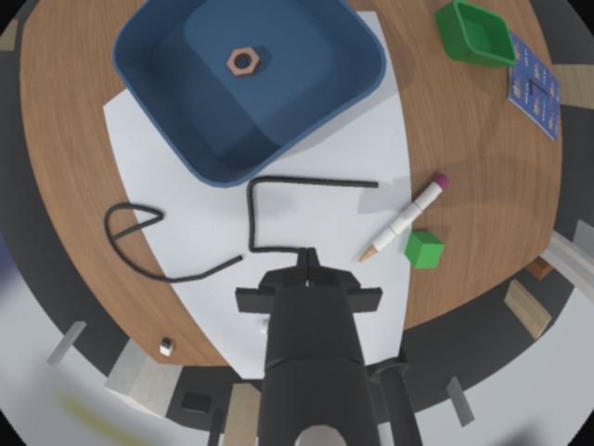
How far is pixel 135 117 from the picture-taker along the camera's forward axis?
0.581ft

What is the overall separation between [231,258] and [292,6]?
0.930 feet

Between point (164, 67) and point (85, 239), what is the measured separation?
30.3cm

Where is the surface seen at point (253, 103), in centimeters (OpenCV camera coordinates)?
(-4.0, -11.0, 17.8)

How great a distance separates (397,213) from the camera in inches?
8.86

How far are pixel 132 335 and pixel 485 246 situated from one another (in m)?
0.705

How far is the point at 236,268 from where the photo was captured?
0.254 metres

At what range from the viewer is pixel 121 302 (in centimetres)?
29.8

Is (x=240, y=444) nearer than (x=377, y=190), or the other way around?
(x=377, y=190)

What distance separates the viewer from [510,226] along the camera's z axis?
0.768 ft

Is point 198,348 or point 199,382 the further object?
point 199,382

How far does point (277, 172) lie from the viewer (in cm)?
20.8

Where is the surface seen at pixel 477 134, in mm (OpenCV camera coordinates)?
(219, -107, 184)

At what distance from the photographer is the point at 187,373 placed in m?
1.545

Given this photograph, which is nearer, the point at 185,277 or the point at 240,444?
the point at 185,277

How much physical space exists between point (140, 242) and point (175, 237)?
0.067m

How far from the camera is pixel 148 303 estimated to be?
0.292 m

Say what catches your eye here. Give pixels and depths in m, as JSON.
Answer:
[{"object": "plug", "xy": [166, 347], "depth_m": 0.320}, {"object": "marker", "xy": [406, 217], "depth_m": 0.214}, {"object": "bin", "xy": [260, 106], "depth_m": 0.179}, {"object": "cube", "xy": [423, 249], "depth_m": 0.208}, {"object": "nut", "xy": [238, 57], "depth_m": 0.152}]
